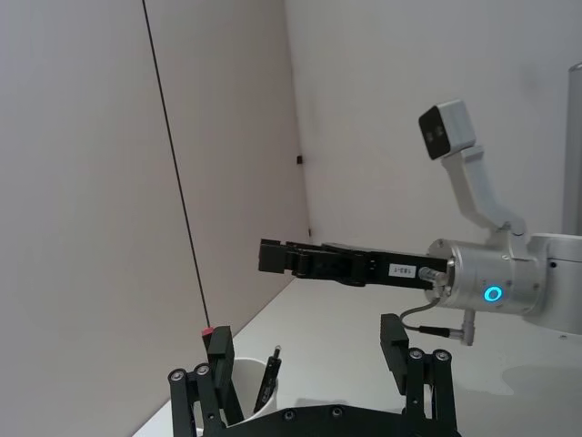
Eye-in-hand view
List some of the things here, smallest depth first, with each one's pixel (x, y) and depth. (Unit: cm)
black pen: [267, 386]; 30.0 cm
white cup: [247, 373]; 33.9 cm

